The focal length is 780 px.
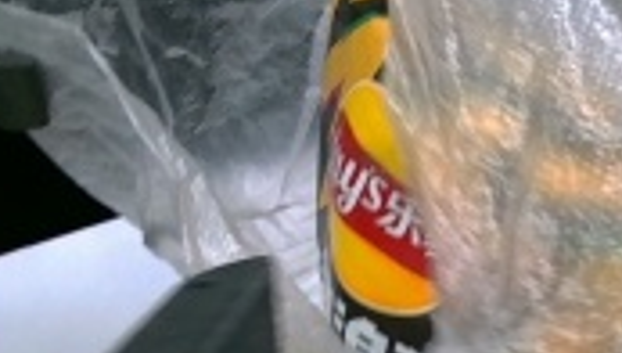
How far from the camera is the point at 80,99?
259 mm

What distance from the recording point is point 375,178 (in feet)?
0.613

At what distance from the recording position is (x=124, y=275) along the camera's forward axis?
0.444 m

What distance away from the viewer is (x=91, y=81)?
0.254 meters

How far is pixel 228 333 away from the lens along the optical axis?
8.3 cm

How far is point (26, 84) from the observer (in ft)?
0.838

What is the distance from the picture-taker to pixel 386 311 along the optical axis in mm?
190

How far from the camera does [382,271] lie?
7.45 inches
